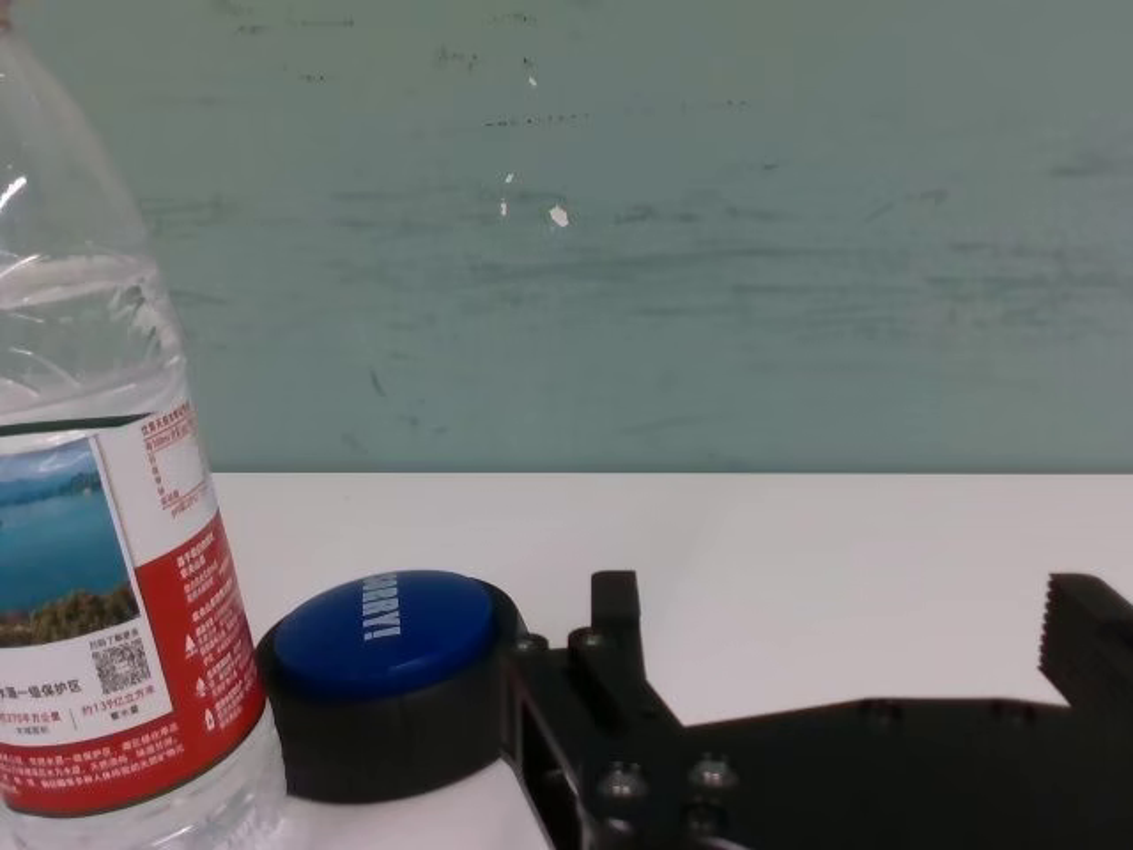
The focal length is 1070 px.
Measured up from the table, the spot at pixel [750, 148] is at 14 cm.
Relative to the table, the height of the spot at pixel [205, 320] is 8 cm.
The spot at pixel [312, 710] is 3 cm above the table.
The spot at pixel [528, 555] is 0 cm above the table.
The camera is 19 cm above the table.
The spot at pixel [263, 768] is 3 cm above the table.
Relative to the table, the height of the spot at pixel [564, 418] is 3 cm.
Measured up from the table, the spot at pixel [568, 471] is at 0 cm.
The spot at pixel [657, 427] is 2 cm above the table.
